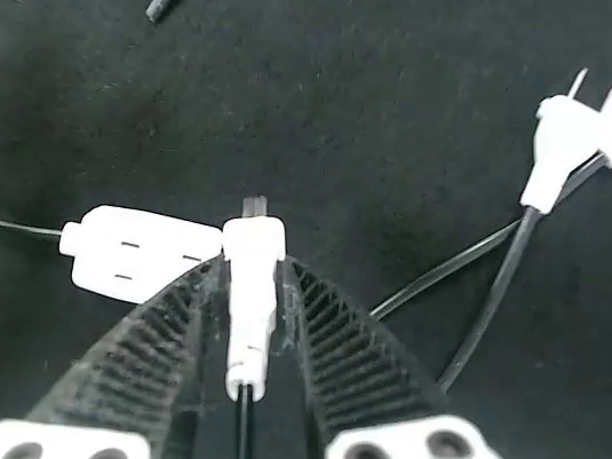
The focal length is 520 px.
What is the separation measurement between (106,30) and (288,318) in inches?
5.25

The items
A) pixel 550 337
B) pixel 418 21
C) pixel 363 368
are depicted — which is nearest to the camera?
pixel 363 368

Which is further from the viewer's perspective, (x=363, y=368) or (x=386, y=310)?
(x=386, y=310)

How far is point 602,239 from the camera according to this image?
0.201 metres

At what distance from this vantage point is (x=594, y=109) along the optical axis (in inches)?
7.58

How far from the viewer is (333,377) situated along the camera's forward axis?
9.2 cm

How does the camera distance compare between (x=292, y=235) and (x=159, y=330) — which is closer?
(x=159, y=330)

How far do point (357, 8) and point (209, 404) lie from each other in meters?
0.161

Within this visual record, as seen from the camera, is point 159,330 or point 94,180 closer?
point 159,330

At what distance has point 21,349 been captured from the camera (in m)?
0.204

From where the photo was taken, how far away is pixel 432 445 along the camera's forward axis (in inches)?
3.07

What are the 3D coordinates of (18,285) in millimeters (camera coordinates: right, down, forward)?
(-112, 22, 200)

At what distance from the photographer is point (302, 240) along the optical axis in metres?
0.199

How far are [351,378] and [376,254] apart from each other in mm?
111

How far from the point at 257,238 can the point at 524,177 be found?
0.380 feet

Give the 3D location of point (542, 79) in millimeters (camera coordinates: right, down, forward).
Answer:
(86, -54, 191)

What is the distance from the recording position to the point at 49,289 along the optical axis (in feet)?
0.657

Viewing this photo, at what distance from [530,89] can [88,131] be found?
0.163m

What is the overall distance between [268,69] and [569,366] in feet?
0.531

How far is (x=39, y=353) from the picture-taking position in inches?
8.05

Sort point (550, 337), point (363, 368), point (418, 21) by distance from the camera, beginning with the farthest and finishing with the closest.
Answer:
point (550, 337)
point (418, 21)
point (363, 368)

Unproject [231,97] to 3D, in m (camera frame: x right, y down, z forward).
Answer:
(-0.028, -0.049, 0.189)

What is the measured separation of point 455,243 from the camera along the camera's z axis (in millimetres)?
200
